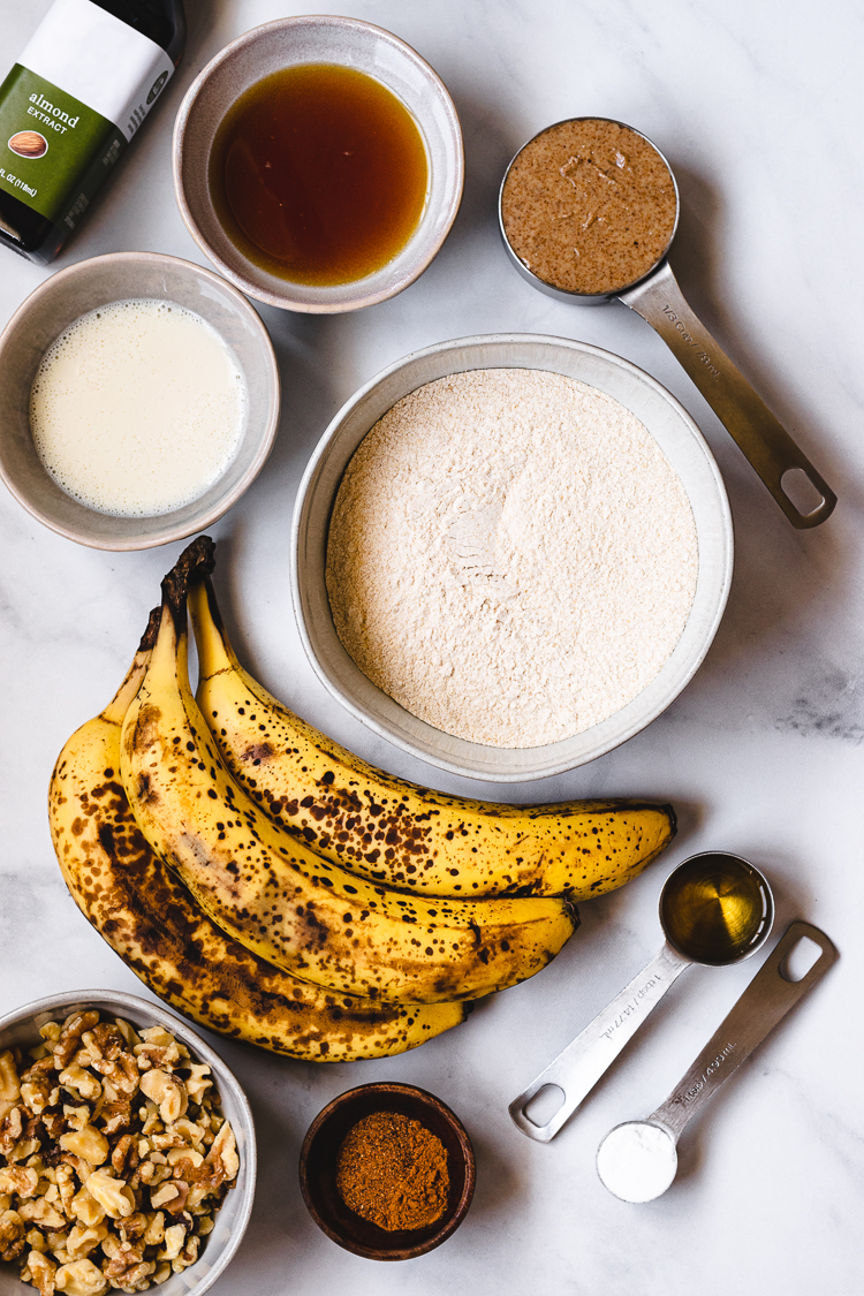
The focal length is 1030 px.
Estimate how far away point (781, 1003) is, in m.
0.391
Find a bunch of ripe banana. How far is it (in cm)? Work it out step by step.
Pixel: (309, 858)
Endpoints: (54, 770), (558, 952)
Apparent span = √((558 - 54)² + (952 - 770)²) = 536 px
Real span ≈ 18.2 cm
Depth = focal length · real span / apparent span = 1030 · 18.2 / 536 = 35.0 cm
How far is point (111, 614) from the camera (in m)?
0.407
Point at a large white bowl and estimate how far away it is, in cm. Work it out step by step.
Pixel: (509, 356)
Endpoints: (342, 698), (673, 400)
Apparent span = √((673 - 342)² + (698 - 400)²) = 445 px
Real span ≈ 15.8 cm
Depth = focal length · real span / apparent span = 1030 · 15.8 / 445 = 36.6 cm
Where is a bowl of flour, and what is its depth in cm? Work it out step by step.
Pixel: (509, 552)
Endpoints: (377, 732), (645, 373)
Apparent span = √((645 - 377)² + (732 - 373)²) = 448 px
Real span ≈ 16.0 cm
Depth = focal length · real span / apparent span = 1030 · 16.0 / 448 = 36.8 cm
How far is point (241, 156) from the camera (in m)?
0.378
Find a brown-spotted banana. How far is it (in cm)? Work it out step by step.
Pixel: (403, 809)
Endpoints: (201, 707), (621, 883)
Apparent span = √((621 - 201)² + (883 - 707)²) = 455 px
Real span ≈ 15.9 cm
Depth = focal length · real span / apparent span = 1030 · 15.9 / 455 = 36.0 cm
